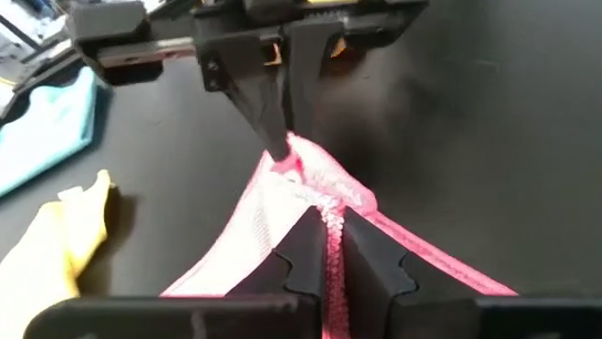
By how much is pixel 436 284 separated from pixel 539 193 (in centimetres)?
13.9

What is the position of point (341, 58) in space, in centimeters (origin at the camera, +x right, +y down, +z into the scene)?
(3.3, -9.1, 29.0)

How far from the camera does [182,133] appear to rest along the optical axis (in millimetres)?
339

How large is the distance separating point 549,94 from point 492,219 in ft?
0.27

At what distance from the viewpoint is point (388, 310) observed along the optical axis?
0.06 meters

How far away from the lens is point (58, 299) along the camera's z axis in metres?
0.26

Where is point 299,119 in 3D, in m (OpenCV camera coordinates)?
(-0.001, -0.027, 0.189)

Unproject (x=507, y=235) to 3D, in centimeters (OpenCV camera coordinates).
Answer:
(9.5, 3.0, 16.5)

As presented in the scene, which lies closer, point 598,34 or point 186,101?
point 598,34

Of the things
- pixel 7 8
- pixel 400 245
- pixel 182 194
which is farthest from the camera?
pixel 7 8

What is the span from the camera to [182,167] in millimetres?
310

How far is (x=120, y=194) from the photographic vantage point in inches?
13.04

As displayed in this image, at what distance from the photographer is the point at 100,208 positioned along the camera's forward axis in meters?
0.30

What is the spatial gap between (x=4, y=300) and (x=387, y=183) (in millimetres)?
317

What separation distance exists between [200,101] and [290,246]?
307 mm

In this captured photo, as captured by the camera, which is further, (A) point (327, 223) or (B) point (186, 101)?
(B) point (186, 101)

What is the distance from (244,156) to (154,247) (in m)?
0.10

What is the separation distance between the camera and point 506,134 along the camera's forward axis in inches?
7.55

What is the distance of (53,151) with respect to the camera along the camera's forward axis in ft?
1.36

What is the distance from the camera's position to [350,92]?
263mm

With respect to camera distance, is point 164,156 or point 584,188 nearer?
point 584,188

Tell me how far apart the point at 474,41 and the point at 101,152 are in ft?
1.24

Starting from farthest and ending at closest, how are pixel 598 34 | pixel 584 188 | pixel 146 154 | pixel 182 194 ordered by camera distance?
pixel 146 154 → pixel 182 194 → pixel 598 34 → pixel 584 188
